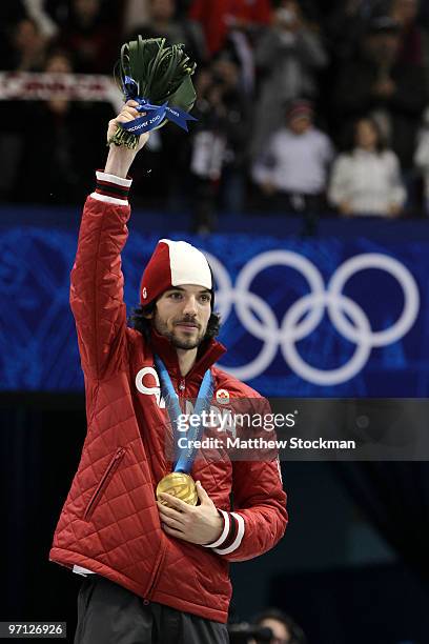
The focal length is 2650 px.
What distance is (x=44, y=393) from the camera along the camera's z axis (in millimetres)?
14227

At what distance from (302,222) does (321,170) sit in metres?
1.86

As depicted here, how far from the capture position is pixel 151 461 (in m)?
7.41

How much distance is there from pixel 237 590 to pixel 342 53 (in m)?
4.22

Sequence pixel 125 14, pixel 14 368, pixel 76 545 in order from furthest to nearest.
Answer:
pixel 125 14 → pixel 14 368 → pixel 76 545

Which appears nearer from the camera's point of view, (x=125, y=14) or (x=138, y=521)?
(x=138, y=521)

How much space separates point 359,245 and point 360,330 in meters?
0.52

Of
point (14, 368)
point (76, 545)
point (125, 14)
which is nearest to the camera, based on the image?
point (76, 545)

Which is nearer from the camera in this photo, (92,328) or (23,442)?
(92,328)

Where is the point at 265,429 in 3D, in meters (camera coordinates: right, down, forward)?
(0.15, 0.32, 7.87)

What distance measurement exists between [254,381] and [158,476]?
7023mm

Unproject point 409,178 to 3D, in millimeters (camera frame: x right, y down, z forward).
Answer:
(1247, -918, 16969)

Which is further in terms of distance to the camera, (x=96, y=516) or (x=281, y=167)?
(x=281, y=167)

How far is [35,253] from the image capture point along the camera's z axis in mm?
14766

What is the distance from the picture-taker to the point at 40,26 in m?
18.3

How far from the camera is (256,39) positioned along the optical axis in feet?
59.5

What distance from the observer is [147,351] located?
25.4ft

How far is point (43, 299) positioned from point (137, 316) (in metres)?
6.82

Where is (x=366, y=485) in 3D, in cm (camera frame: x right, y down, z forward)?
(93, 100, 1623)

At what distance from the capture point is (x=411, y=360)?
48.3ft

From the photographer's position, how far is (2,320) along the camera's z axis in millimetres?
14562

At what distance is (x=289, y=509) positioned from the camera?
9.45m

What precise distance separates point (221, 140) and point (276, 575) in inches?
120
